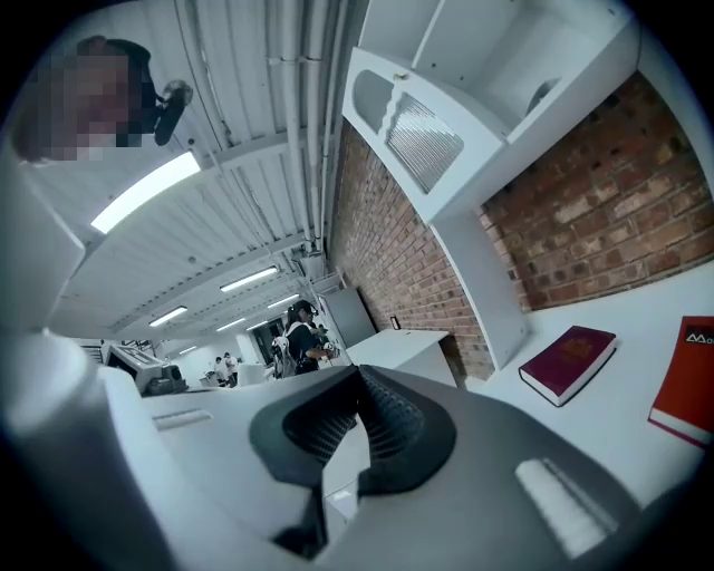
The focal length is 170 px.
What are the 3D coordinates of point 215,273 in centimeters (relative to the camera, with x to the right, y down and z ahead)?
(-266.0, -19.8, 255.1)

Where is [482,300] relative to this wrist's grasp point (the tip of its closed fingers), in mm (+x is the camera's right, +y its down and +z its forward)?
(368, -5, 334)

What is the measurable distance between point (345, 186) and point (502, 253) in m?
1.50

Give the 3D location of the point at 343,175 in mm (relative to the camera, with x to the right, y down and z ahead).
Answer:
(-176, -1073, 1496)

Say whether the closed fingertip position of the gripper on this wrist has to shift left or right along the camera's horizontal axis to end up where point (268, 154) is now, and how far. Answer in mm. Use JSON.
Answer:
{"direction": "left", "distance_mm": 815}

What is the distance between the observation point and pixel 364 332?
2.37m

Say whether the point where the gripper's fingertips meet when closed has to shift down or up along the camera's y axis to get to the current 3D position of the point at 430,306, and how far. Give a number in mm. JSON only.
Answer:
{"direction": "down", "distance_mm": 97}

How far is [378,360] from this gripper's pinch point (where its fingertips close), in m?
1.12

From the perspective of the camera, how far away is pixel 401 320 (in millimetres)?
1633

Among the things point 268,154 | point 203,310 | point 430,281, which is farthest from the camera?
point 203,310

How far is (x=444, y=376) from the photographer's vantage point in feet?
3.04

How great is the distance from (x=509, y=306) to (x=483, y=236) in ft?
0.83

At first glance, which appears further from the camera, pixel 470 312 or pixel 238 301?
pixel 238 301

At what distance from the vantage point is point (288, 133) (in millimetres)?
982

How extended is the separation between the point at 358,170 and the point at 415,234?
0.75 meters

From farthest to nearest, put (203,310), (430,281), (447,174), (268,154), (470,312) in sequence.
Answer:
(203,310) > (268,154) > (430,281) > (470,312) > (447,174)

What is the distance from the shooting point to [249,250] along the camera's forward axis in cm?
272.0

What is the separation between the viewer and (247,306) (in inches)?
147.59

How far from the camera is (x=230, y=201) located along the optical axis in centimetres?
161.5

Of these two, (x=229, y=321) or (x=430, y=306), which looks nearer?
(x=430, y=306)

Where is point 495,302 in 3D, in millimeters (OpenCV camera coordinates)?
(425, 58, 451)

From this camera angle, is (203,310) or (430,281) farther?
(203,310)

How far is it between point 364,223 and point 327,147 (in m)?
0.77

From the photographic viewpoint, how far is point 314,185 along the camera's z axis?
5.307 ft

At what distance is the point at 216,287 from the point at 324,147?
3442 mm

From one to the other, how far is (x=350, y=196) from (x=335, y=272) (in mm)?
1951

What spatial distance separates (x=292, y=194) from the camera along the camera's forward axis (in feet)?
6.81
